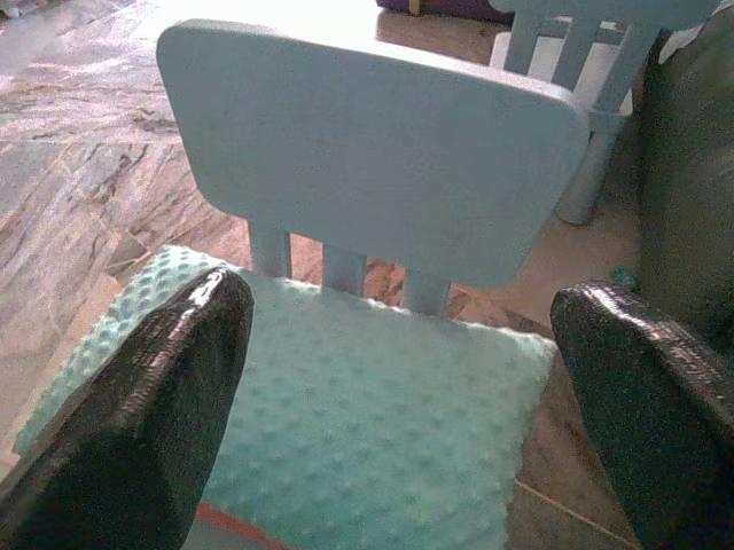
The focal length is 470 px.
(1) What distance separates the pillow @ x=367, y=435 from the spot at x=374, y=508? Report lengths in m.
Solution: The distance is about 0.050 m.
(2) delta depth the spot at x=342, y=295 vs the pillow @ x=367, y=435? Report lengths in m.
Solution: Depth difference is 0.119 m.
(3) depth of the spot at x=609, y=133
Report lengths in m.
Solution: Approximately 0.959 m.
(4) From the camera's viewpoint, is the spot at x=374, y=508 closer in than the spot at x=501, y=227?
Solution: yes
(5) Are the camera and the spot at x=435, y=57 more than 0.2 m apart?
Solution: yes
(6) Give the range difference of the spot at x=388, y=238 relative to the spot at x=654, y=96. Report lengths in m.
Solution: Just about -0.522 m.
